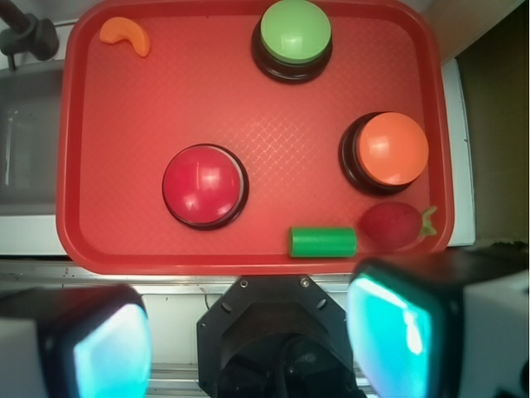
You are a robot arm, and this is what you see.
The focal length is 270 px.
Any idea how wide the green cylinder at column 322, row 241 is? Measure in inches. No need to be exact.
1 inch.

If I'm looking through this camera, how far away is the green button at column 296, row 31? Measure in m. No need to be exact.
0.26 metres.

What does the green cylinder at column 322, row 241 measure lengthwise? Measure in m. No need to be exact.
0.07 metres.

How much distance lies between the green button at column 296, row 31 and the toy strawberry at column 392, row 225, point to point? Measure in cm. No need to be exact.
21 centimetres.

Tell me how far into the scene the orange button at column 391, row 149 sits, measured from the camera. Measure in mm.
253 millimetres.

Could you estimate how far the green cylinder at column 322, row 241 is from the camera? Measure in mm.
262 millimetres.

